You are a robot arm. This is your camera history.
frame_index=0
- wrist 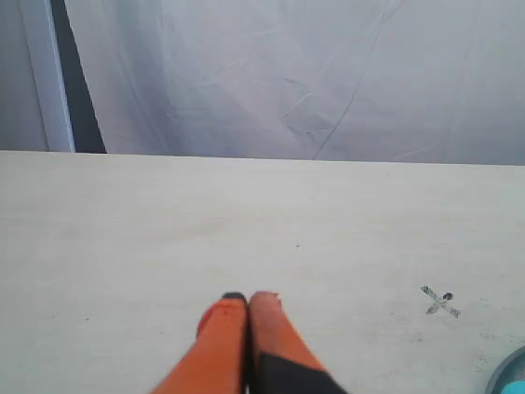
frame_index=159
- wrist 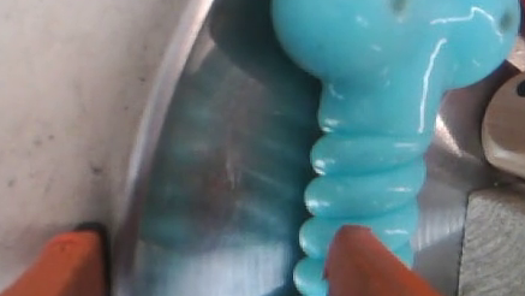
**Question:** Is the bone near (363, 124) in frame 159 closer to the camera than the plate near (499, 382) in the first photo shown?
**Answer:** Yep

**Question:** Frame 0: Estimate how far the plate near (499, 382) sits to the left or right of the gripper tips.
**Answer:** Right 177 millimetres

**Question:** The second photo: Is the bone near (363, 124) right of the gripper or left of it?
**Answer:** Right

